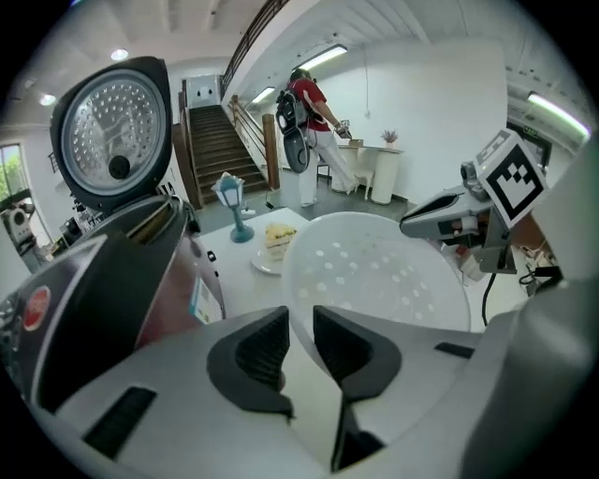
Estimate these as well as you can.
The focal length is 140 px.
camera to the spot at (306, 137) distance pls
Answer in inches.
about 48.0 in

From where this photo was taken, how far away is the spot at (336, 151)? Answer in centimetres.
about 135.1 cm

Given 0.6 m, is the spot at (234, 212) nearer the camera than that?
yes

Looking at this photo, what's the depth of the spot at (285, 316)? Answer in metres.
about 0.096 m

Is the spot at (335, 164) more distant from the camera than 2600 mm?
no

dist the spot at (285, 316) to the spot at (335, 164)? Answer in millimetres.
about 1684 mm

